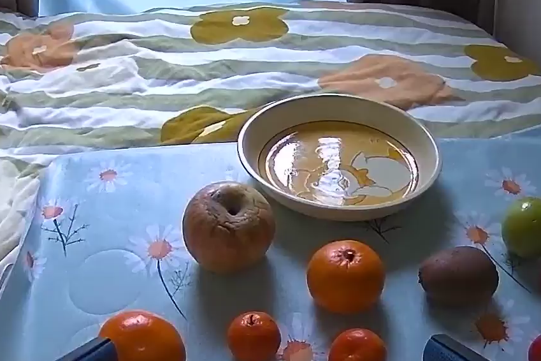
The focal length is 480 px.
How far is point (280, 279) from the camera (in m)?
0.381
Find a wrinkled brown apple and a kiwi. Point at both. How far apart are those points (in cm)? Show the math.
Wrinkled brown apple: at (228, 225), depth: about 34.5 cm
Kiwi: at (457, 276), depth: about 34.1 cm
Gap in the image plane: about 17.7 cm
Depth gap = 34.5 - 34.1 = 0.4 cm
Straight-line distance = sqrt(gap in the image plane^2 + depth gap^2) = sqrt(17.7^2 + 0.4^2) = 17.7 cm
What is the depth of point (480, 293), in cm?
34.1
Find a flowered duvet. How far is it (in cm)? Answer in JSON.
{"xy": [86, 78], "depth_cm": 103.8}
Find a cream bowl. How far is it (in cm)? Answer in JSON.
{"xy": [431, 168], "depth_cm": 43.7}
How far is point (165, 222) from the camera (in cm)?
43.0
